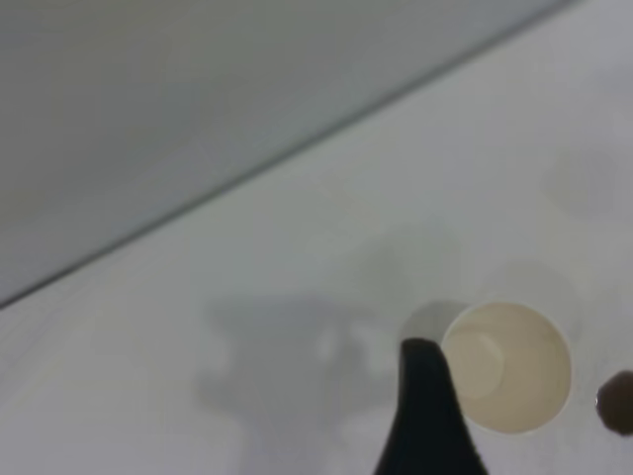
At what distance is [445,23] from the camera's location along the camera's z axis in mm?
526

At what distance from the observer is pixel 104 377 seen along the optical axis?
54.5 cm

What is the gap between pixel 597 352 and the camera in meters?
0.531

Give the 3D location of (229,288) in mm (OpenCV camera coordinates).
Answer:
(-85, 40, 554)

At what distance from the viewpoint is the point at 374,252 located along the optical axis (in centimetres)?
55.4

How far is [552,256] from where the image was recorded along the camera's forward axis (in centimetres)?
54.7

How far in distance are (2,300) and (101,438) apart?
0.158 m

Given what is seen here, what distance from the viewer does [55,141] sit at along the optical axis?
1.318ft

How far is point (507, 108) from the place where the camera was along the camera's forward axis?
0.573 m

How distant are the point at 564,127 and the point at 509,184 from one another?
0.246ft

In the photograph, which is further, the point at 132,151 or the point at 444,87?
the point at 444,87

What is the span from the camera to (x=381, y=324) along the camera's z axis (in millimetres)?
543

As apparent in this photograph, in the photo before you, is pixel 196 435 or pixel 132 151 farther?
pixel 196 435

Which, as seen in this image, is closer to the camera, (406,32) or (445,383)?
(445,383)

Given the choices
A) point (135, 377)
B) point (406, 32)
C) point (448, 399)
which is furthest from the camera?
point (135, 377)

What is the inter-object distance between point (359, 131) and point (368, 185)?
0.178ft

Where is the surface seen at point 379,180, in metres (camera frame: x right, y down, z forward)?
(0.052, -0.060, 0.566)

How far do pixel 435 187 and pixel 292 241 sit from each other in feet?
0.467

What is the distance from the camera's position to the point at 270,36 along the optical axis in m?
0.415

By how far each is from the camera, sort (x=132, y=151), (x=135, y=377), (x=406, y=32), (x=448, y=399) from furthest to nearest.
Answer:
(x=135, y=377) > (x=406, y=32) > (x=132, y=151) > (x=448, y=399)

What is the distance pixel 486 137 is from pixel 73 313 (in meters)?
0.413

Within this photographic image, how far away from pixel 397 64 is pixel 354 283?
201 millimetres

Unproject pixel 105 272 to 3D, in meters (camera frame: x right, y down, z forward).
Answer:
(-0.201, 0.026, 0.561)
